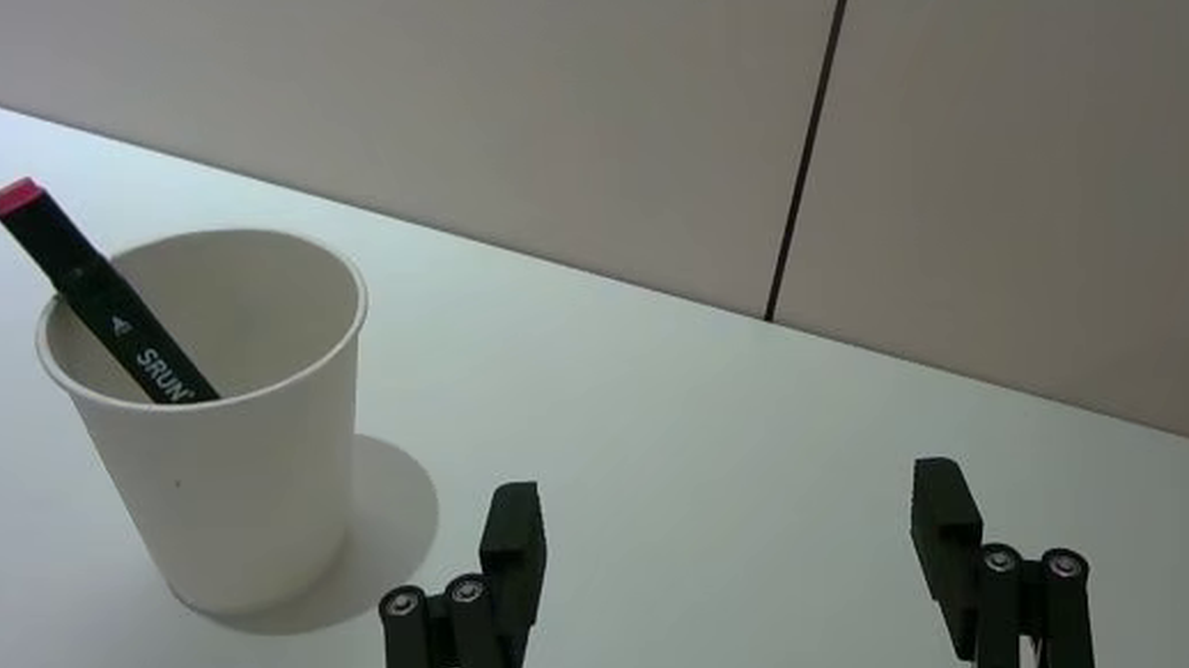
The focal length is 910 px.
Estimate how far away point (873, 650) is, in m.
0.357
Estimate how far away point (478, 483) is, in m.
0.383
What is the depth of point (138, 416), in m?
0.238
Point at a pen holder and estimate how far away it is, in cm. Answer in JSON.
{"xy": [207, 418], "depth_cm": 24.4}
